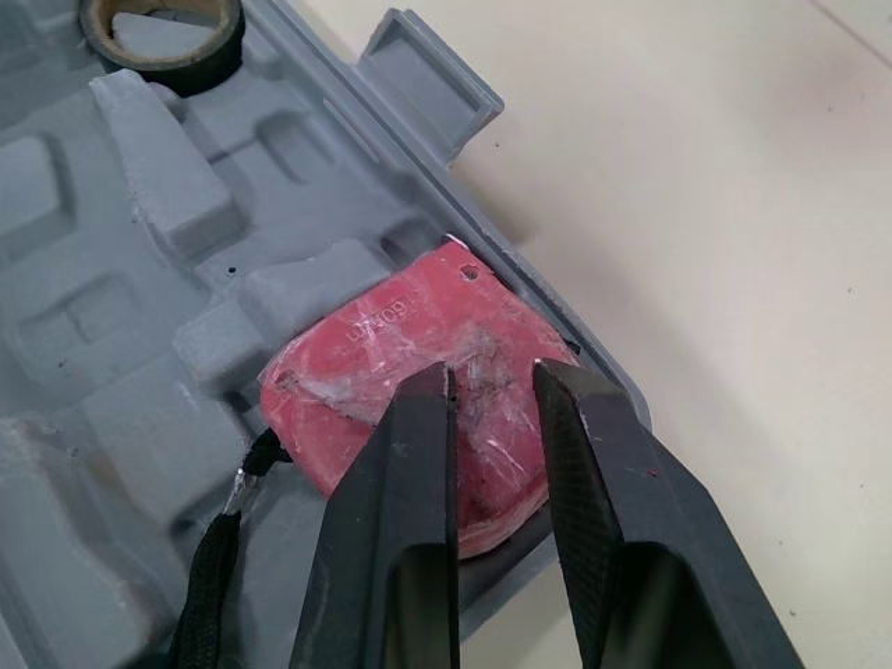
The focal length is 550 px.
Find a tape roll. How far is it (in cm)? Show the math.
Location: (202, 68)
Opposite edges: (92, 48), (240, 48)
Apparent span = 240 - 92 = 148 px
Physical span ≈ 3.9 cm
Distance from the camera = focal length * physical span / apparent span = 550 * 3.9 / 148 = 14.5 cm
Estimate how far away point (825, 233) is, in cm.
15.1
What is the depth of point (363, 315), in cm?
11.3
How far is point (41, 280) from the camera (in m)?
0.13
